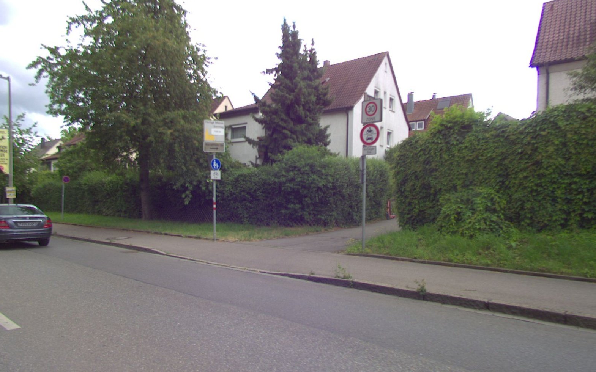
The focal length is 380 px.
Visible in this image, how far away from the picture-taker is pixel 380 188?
20.8 meters

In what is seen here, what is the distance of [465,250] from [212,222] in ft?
41.4

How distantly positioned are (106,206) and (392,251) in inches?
922

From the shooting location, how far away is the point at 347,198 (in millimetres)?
18117

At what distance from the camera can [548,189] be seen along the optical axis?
9.25 metres

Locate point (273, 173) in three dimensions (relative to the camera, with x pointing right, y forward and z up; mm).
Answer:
(-1092, 16337, 509)

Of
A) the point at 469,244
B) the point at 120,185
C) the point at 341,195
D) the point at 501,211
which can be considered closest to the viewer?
the point at 469,244

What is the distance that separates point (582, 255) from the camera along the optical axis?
7608 mm

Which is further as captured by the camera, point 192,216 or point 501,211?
point 192,216

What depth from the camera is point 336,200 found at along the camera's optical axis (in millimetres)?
17425

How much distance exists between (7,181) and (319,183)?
33.1 metres

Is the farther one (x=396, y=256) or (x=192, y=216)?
(x=192, y=216)

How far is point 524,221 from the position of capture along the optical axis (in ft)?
31.6

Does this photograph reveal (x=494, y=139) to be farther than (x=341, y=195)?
No

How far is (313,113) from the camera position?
19829 millimetres

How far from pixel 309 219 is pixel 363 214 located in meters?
3.85

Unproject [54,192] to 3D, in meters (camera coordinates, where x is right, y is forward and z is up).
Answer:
(-21.30, 32.04, -0.59)

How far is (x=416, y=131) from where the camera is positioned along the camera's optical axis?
13.1m

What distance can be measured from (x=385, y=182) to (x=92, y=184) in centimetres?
2048

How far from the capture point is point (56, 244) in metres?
11.8

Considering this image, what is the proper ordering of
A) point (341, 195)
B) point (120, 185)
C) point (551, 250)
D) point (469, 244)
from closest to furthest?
1. point (551, 250)
2. point (469, 244)
3. point (341, 195)
4. point (120, 185)

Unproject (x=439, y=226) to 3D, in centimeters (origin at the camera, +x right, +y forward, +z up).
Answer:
(380, 1042, -107)

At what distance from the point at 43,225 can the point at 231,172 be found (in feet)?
28.5
